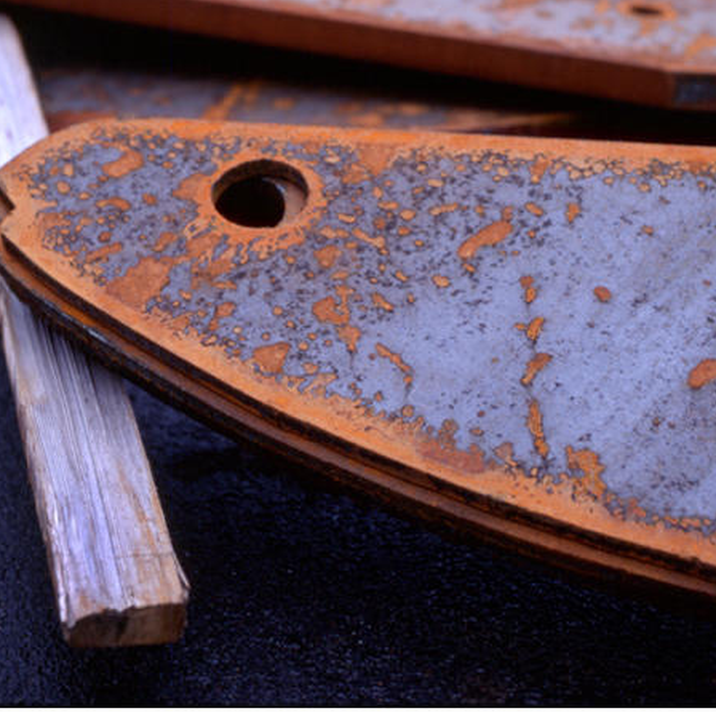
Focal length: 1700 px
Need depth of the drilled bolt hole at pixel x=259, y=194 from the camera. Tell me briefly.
45.7 in.
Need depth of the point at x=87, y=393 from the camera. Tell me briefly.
43.0 in.
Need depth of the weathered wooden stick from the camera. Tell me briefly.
43.0 in.
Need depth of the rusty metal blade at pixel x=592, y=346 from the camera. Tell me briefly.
40.6 in.
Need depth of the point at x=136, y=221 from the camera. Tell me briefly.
43.4 in.
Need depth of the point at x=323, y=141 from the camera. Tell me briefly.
45.5 in.
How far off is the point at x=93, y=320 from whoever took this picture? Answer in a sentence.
The camera is 42.2 in from the point at x=93, y=320.
